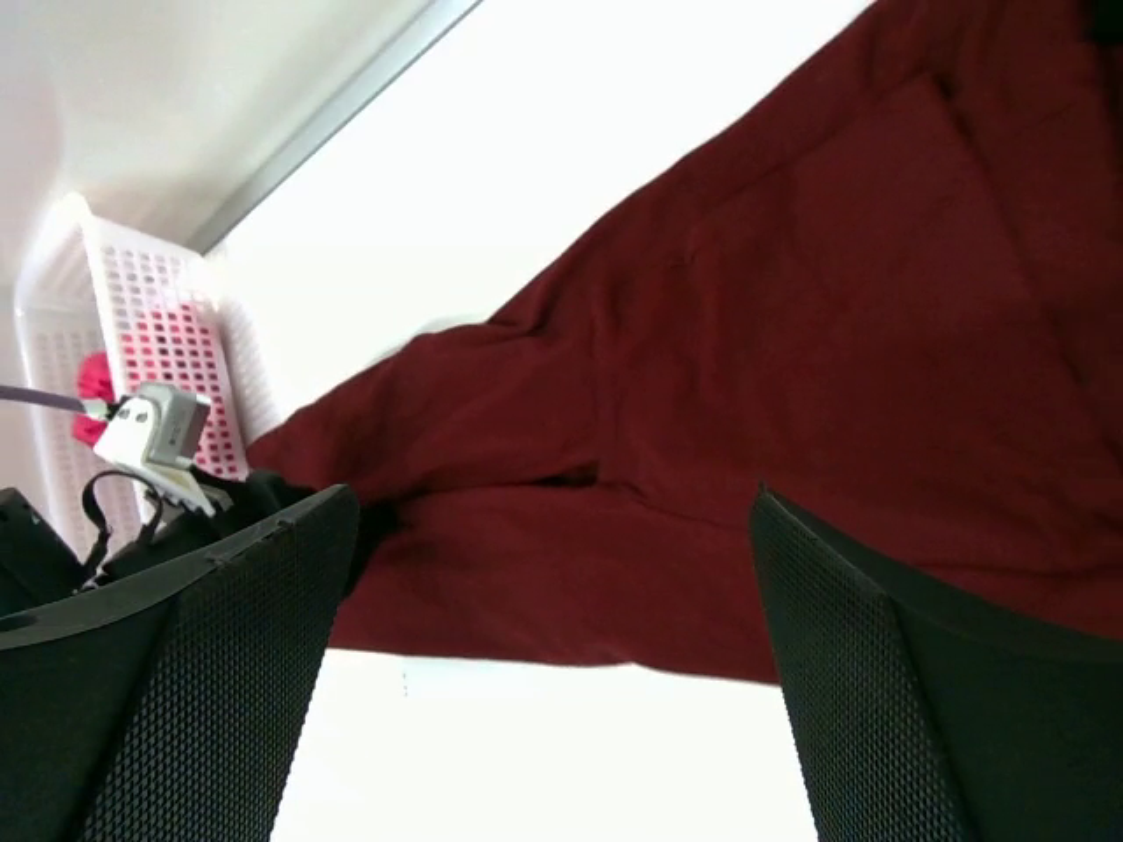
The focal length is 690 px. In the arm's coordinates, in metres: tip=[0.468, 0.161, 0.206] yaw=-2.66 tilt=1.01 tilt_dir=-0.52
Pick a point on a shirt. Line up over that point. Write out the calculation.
Shirt: pixel (790, 351)
Spot straight below the gripper: (839, 438)
Gap right in the picture ≈ -0.022 m
Gap up in the picture ≈ 0.035 m
Picture right, in the arm's axes = (cos(yaw), sin(yaw)) = (cos(-2.66), sin(-2.66)) = (-0.886, -0.463)
Picture up, in the arm's axes = (-sin(yaw), cos(yaw)) = (0.463, -0.886)
Move = gap right × picture right + gap up × picture up = -0.022 × (-0.886, -0.463) + 0.035 × (0.463, -0.886) = (0.036, -0.021) m
New position = tip + move = (0.468, 0.161) + (0.036, -0.021) = (0.504, 0.140) m
Distance to move = √(0.036² + (-0.021)²) = 0.042 m
Lined up before moving (within 0.02 m)? 0.042 ≥ 0.02, so no
